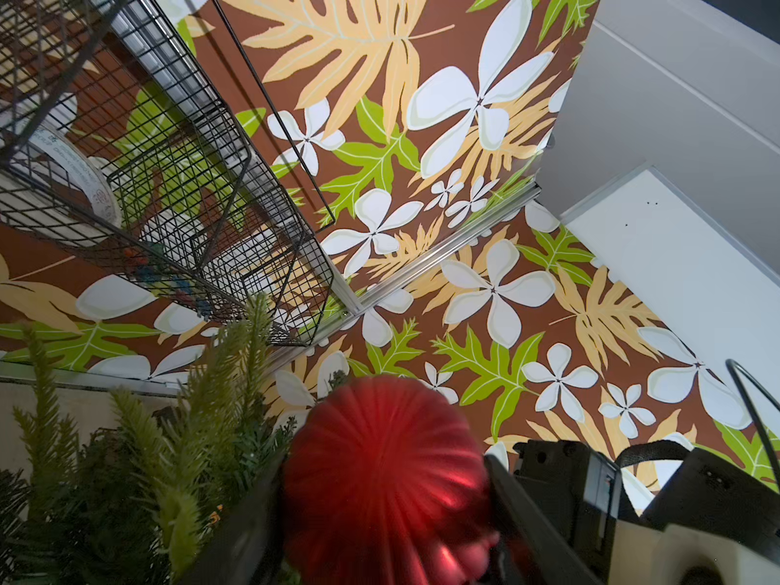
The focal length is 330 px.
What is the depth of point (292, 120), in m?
0.379
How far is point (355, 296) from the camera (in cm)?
77.6
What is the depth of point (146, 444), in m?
0.149
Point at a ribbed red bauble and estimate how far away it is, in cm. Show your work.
Position in the image: (384, 476)
Edges: (283, 480), (488, 480)
Span in pixels = 488 - 283 = 205 px
Physical span ≈ 4.7 cm
Depth = focal length · physical span / span in pixels = 330 · 4.7 / 205 = 7.6 cm
